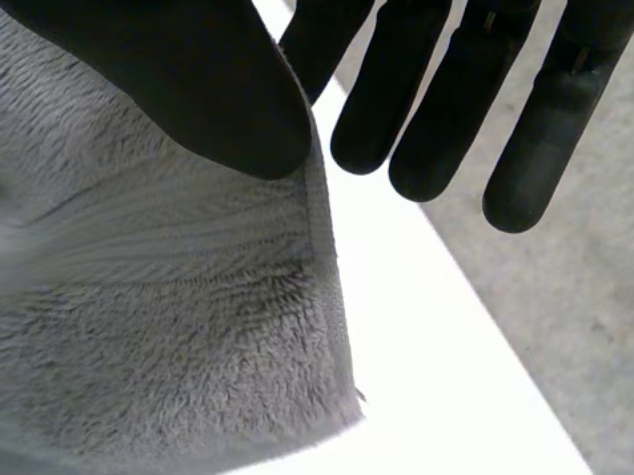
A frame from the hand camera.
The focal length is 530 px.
If you measured from the camera, would pixel (466,455) or pixel (529,451) be closer? -> pixel (466,455)
how far away is pixel (356,450) from the camera in this shot
I need it in inches. -> approximately 14.5 inches
I want the one farther from the camera, pixel (613,354) or pixel (470,429). -> pixel (613,354)
What is the distance between the camera and pixel (493,166) in inches? -> approximately 25.0 inches
What is the depth value of pixel (520,433) in inches? -> approximately 21.9 inches
